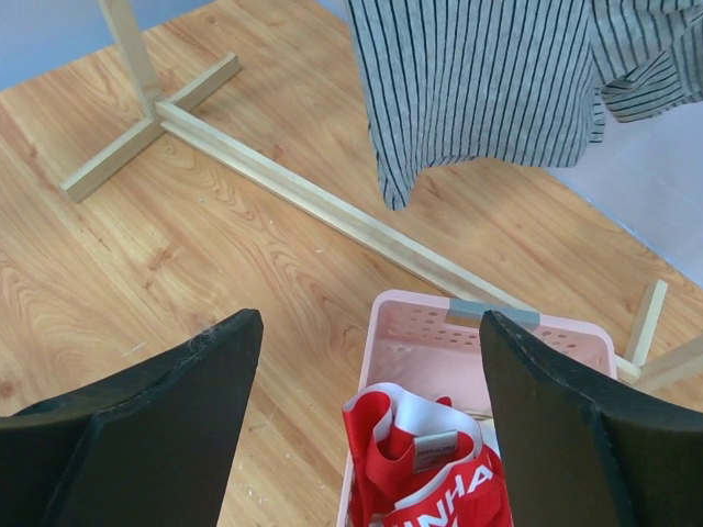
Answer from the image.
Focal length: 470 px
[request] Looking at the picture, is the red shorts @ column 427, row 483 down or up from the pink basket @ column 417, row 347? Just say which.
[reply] down
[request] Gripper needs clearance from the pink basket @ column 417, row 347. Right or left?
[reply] left
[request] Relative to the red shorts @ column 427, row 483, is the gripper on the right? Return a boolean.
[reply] false
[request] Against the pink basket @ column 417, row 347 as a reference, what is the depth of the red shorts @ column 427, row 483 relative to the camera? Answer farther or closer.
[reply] closer
